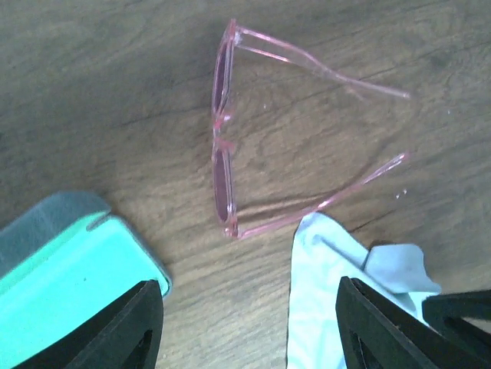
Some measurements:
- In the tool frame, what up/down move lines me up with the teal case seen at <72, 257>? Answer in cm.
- Go 6.0 cm down.
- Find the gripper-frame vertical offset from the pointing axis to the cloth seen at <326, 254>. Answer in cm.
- Go 7.2 cm down.
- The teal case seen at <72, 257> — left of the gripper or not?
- yes
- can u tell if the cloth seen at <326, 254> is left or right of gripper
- The answer is right.
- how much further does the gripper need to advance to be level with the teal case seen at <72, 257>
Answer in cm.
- 9.6 cm.
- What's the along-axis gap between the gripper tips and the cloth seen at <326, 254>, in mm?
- 117 mm from the fingertips.
